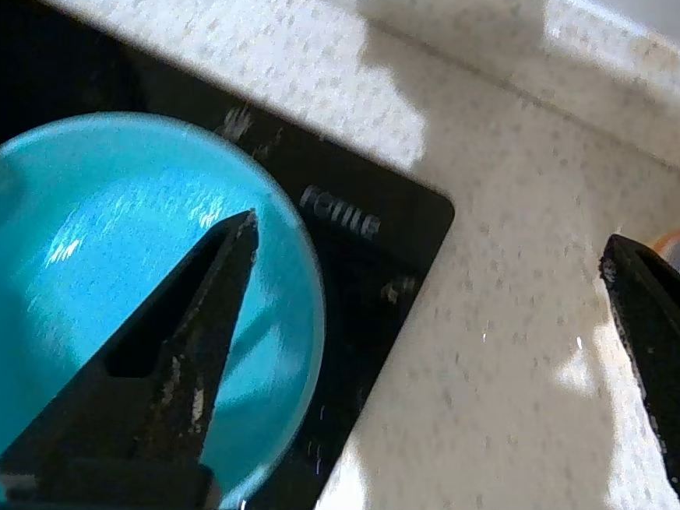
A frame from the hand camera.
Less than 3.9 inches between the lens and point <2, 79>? No
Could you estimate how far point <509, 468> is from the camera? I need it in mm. 164 millimetres
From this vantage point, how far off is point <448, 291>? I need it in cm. 17.7 centimetres
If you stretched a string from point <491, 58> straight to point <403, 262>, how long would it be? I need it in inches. 3.3 inches
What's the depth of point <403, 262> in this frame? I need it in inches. 7.0 inches
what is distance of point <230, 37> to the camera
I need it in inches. 7.5 inches
